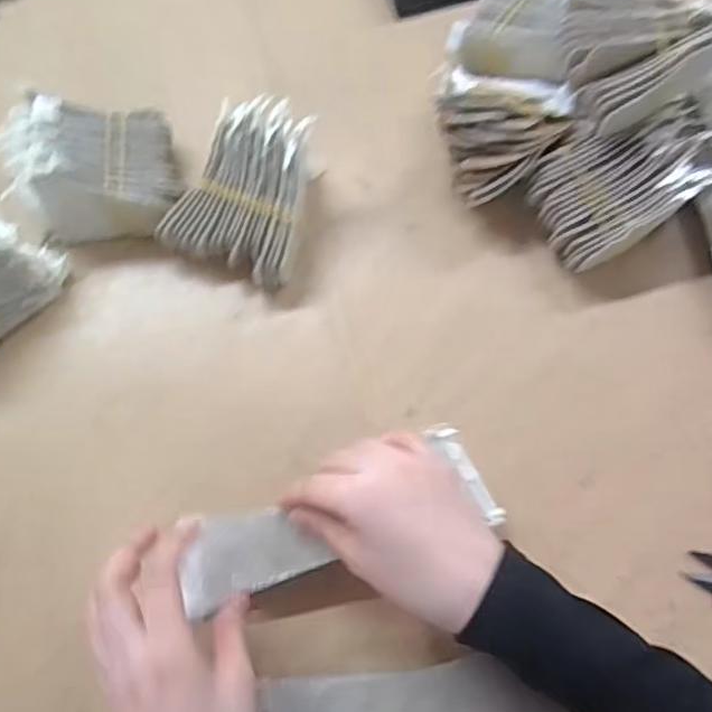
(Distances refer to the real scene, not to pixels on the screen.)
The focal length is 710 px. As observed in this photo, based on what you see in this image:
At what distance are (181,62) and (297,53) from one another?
8.8 cm

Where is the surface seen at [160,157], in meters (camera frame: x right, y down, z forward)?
(-0.133, -0.132, 0.511)

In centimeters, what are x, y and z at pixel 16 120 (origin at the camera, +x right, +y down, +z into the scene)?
(-22.1, -14.9, 49.3)

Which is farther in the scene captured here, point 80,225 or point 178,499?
point 80,225

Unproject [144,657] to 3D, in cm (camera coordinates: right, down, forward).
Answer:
(-10.2, 14.7, 32.7)

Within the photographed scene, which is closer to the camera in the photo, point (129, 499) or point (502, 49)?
point (129, 499)

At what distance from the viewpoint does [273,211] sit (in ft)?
1.562

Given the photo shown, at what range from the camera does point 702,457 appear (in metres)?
0.443

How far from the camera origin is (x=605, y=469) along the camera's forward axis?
444 millimetres

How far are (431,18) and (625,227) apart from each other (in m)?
0.236

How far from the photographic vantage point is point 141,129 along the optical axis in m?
0.513

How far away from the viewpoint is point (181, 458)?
0.454 m

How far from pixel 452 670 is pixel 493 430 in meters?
0.153

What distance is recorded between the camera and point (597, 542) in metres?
0.423

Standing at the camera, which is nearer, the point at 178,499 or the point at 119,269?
the point at 178,499

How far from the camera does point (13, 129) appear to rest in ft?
1.602

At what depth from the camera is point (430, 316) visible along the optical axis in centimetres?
49.4

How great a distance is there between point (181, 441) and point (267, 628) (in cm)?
13.4

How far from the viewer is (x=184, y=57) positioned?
577 mm

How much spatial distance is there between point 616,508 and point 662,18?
0.296 metres

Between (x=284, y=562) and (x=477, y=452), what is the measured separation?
0.142m
